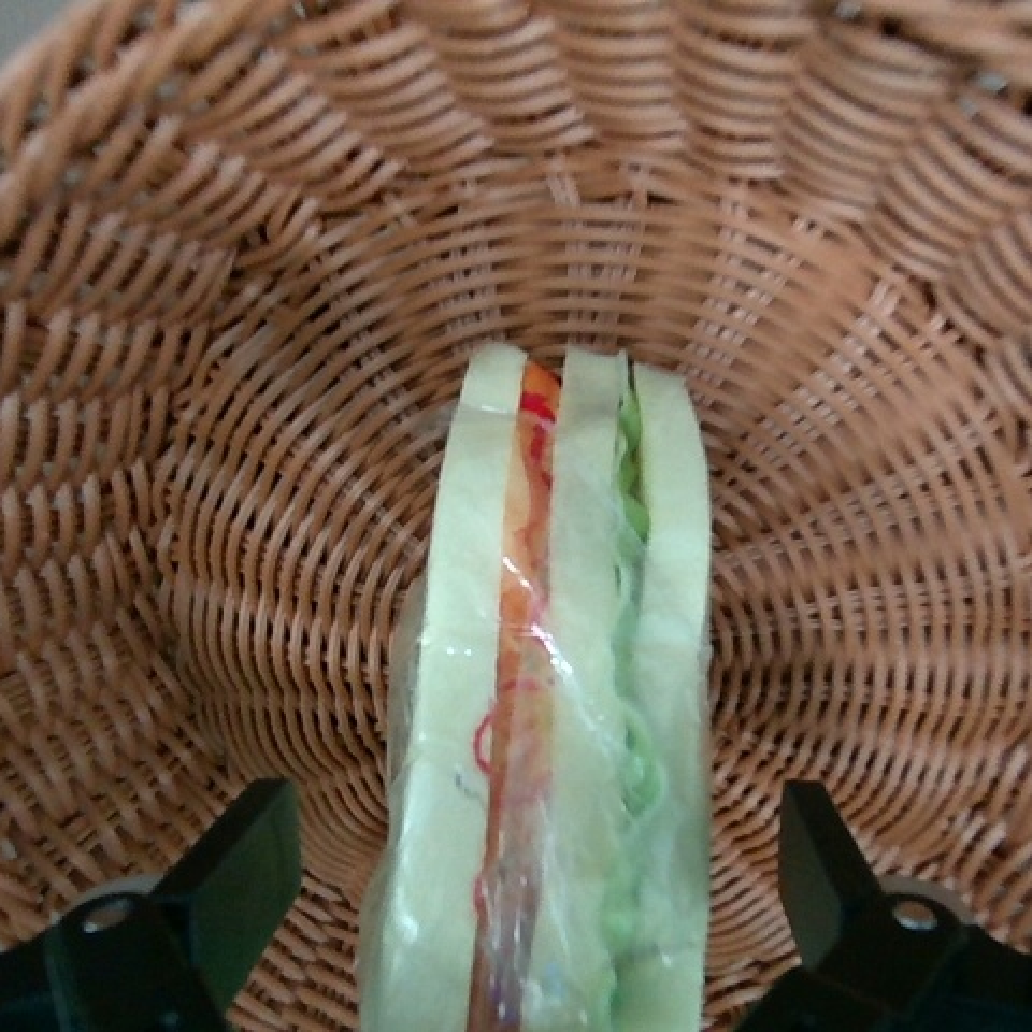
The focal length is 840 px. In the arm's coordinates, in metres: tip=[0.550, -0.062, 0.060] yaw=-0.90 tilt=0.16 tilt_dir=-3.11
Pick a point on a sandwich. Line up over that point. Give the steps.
Sandwich: pixel (551, 755)
Spot straight below the gripper: (574, 689)
Offset right in the image: about 0.007 m, ignoring height (the point only appears left of the landing spot because of the viewpoint)
Offset up in the image: about 0.028 m, ignoring height (the point only appears below the landing spot because of the viewpoint)
Image right, in the arm's axes = (cos(yaw), sin(yaw)) = (cos(-0.90), sin(-0.90)) = (0.622, -0.783)
Image up, in the arm's axes = (-sin(yaw), cos(yaw)) = (0.783, 0.622)
Move = offset right * image right + offset up * image up = 0.007 * (0.622, -0.783) + 0.028 * (0.783, 0.622) = (0.026, 0.012) m
New position = tip + move = (0.550, -0.062) + (0.026, 0.012) = (0.576, -0.050) m
Distance to move = sqrt(0.026^2 + 0.012^2) = 0.029 m
Lined up already (within 0.02 m)? 0.029 >= 0.02, so no
